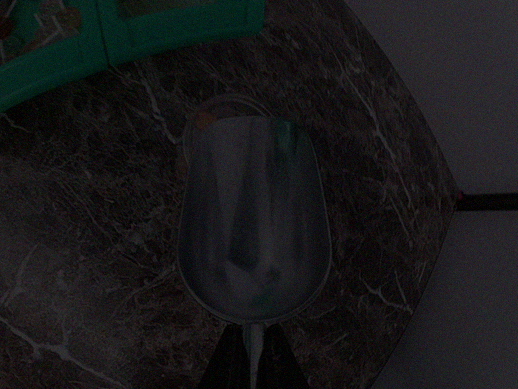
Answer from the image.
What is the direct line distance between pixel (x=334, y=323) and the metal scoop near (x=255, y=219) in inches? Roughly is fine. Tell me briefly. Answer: Best guess: 11 inches.
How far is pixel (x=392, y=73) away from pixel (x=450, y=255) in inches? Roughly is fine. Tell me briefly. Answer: Around 15 inches, point to point.
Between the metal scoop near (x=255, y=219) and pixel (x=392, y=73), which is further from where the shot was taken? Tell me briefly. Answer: Pixel (x=392, y=73), I'd say.
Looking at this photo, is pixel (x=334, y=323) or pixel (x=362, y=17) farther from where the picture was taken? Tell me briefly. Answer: Farther: pixel (x=362, y=17)
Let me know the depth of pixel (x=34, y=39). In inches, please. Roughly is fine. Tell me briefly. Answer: Somewhere near 6 inches.
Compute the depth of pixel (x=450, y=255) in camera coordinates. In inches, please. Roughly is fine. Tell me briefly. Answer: I'd estimate 19 inches.
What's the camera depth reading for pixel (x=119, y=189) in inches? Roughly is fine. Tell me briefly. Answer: Somewhere near 9 inches.
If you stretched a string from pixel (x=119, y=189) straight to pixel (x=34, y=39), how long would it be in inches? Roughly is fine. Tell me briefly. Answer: Somewhere around 6 inches.
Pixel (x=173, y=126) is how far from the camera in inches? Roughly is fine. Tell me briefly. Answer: I'd say 10 inches.
